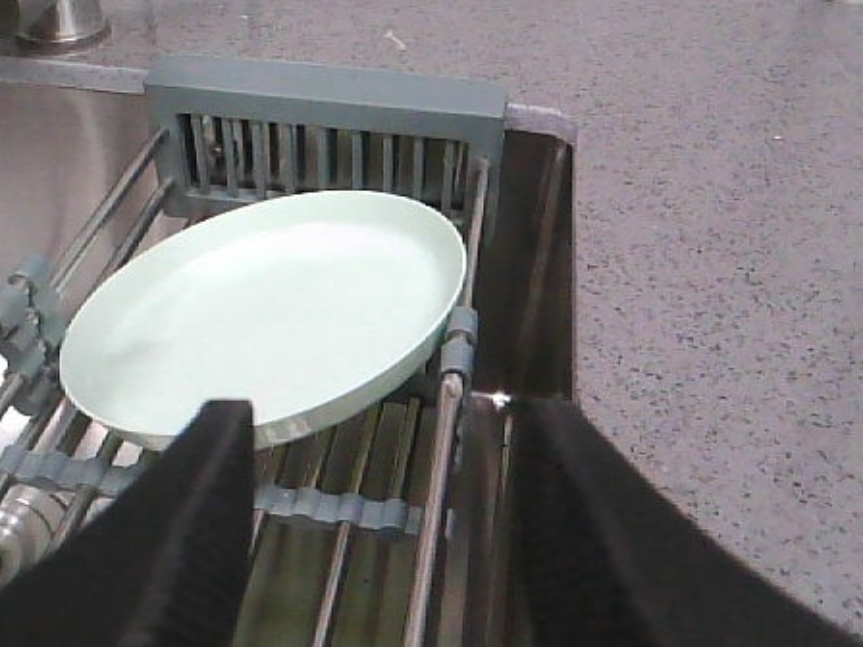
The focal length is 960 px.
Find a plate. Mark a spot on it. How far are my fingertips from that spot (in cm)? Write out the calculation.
Where the fingertips would meet: pixel (397, 462), depth ~ 12.0 cm
Plate: pixel (299, 305), depth ~ 44.8 cm
Forward = object depth - fingertip depth = 44.8 - 12.0 = 32.8 cm
Right of the fingertips ~ -4.5 cm
Down from the fingertips ~ 0.8 cm
Straight-line distance = sqrt(forward**2 + right**2 + down**2) = sqrt(32.8**2 + (-4.5)**2 + 0.8**2) = 33.1 cm
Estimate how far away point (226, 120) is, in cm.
52.0
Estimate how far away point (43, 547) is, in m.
0.385
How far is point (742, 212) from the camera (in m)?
0.421
